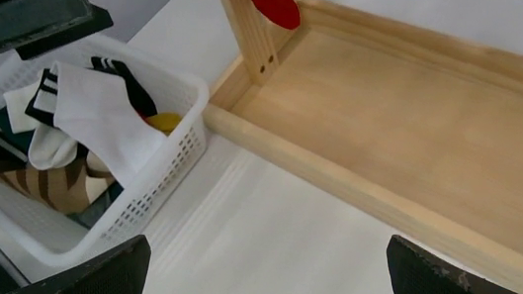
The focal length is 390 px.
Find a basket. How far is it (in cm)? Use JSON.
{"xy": [51, 237], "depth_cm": 43.7}
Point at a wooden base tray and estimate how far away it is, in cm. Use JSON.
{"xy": [456, 140], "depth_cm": 45.5}
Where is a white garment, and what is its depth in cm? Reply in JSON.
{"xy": [95, 113], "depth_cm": 45.6}
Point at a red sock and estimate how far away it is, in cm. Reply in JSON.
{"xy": [273, 1], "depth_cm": 42.6}
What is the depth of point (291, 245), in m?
0.446
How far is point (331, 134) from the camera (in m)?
0.498
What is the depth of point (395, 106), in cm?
49.5
